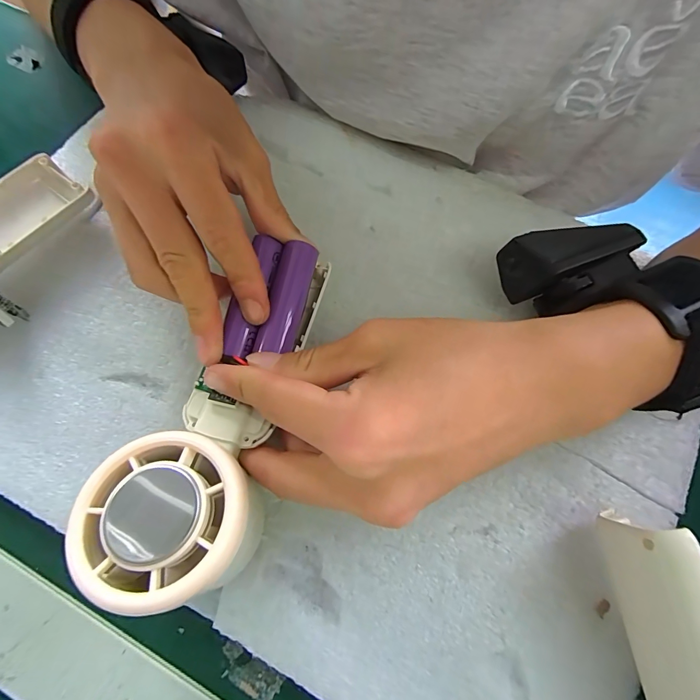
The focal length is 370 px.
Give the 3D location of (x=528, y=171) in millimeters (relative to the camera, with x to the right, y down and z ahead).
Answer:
(110, -110, 227)

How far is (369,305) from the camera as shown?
20.8 cm

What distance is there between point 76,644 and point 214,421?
121 millimetres

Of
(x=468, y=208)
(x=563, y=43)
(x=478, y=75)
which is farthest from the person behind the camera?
(x=468, y=208)

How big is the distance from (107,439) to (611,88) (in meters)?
0.29

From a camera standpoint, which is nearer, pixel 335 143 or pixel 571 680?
pixel 571 680

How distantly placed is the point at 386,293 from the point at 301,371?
85mm

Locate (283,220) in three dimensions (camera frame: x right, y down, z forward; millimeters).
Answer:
(-34, -66, 187)

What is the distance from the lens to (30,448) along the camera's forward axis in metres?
0.18

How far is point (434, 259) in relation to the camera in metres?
0.22

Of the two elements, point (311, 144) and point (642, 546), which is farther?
point (311, 144)

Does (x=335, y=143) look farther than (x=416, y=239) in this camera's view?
Yes

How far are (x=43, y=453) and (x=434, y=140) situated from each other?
263 mm

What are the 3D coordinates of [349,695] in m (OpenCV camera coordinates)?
(0.000, 0.141, 0.150)

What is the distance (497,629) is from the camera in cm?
15.7

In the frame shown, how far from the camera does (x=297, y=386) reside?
0.13 metres

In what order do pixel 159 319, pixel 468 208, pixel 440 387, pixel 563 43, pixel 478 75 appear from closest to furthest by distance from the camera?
pixel 440 387, pixel 563 43, pixel 478 75, pixel 159 319, pixel 468 208

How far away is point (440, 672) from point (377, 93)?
0.28 meters

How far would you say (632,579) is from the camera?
0.14 metres

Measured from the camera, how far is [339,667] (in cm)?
15.3

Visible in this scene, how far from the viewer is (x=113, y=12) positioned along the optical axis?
180 millimetres

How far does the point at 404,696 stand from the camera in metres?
0.15

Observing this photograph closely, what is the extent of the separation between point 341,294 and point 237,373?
0.282 feet
